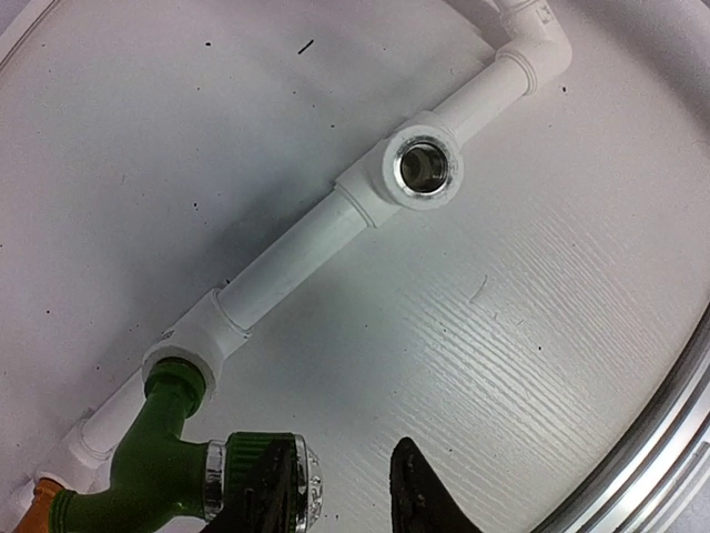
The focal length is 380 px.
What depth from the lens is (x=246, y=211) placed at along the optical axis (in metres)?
0.22

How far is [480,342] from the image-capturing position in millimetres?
201

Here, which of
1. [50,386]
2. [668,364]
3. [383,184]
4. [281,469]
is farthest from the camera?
[50,386]

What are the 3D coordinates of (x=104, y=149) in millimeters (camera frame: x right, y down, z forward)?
(-182, -83, 238)

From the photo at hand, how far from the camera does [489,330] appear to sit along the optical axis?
0.659 feet

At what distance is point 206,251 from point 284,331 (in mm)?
69

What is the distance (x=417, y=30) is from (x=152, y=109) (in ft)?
0.64

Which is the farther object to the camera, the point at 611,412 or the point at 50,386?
the point at 50,386

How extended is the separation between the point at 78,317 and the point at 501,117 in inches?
12.77

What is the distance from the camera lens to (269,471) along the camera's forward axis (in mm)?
74

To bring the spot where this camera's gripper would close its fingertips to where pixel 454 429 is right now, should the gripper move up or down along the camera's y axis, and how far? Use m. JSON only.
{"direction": "down", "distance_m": 0.047}

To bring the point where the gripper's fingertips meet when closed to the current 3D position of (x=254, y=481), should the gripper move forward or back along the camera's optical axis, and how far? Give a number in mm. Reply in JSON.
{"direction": "back", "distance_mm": 24}

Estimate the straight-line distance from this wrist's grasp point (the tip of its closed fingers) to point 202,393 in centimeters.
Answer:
9.3

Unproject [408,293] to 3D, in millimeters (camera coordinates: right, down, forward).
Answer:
(35, 19, 207)

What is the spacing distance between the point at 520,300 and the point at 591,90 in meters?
0.15

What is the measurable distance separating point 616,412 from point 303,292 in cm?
21.6

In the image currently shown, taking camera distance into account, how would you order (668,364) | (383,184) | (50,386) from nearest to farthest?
(383,184) < (668,364) < (50,386)

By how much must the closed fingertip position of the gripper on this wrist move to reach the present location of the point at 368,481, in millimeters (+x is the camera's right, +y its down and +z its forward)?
(14, 82, 108)

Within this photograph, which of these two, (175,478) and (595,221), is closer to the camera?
(175,478)

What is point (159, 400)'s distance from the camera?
0.437ft

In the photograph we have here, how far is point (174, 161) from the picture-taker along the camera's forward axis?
0.754ft

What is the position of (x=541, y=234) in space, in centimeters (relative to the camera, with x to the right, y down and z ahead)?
(11.5, -1.5, 20.1)

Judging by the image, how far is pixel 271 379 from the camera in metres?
0.21

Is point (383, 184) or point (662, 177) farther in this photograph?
point (662, 177)

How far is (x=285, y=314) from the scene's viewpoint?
0.21 metres

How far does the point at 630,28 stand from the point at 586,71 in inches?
3.10

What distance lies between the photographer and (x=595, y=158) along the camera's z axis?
0.20 metres
